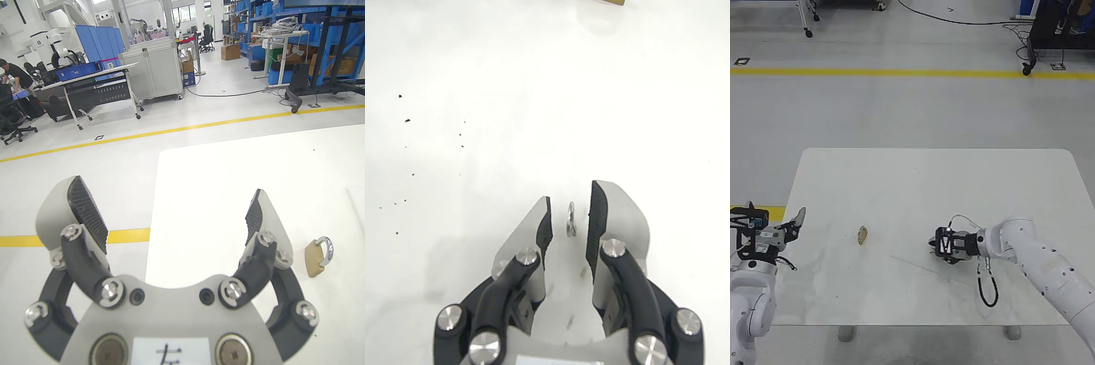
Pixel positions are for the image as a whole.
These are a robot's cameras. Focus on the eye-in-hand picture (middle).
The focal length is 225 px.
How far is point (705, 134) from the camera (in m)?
0.168
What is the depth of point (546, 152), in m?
0.155
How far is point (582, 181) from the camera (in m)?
0.152
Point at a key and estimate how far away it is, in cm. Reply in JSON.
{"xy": [570, 224], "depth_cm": 14.5}
